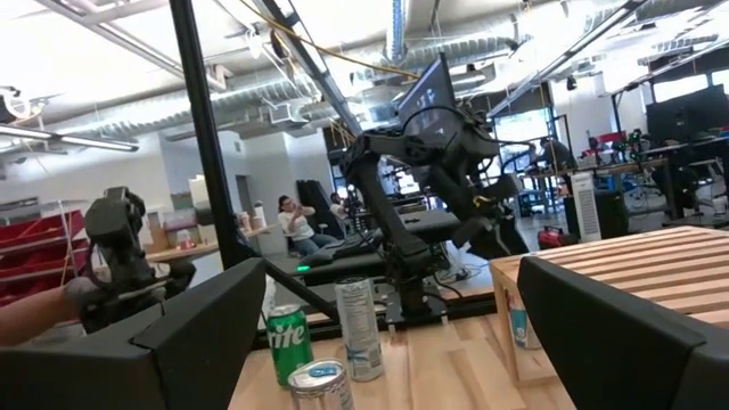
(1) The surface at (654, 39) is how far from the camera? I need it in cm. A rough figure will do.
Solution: The depth is 479 cm.
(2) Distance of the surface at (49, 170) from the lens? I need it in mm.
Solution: That's 4568 mm.
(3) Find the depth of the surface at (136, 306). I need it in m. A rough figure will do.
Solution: Close to 0.53 m.
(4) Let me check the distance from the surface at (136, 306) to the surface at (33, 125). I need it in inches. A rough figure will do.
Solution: About 205 in apart.
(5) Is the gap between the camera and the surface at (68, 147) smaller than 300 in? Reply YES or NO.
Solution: YES
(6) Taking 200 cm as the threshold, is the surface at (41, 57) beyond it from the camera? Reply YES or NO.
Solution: YES
